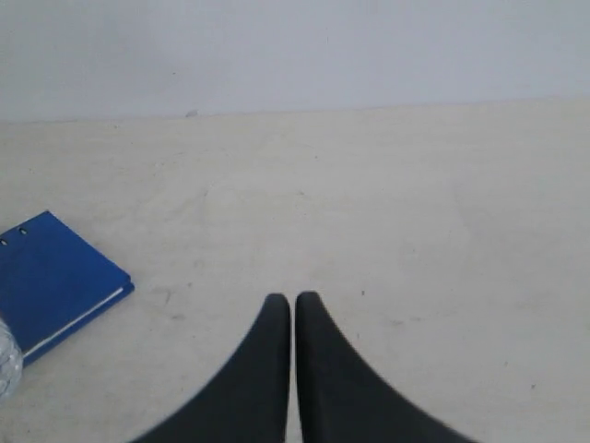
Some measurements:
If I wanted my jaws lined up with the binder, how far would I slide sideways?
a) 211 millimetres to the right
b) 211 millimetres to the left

b

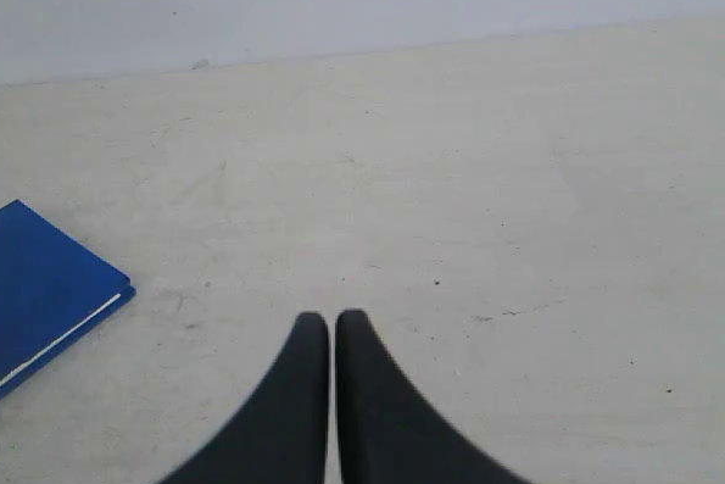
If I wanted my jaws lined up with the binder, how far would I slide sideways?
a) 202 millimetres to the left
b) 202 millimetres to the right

a

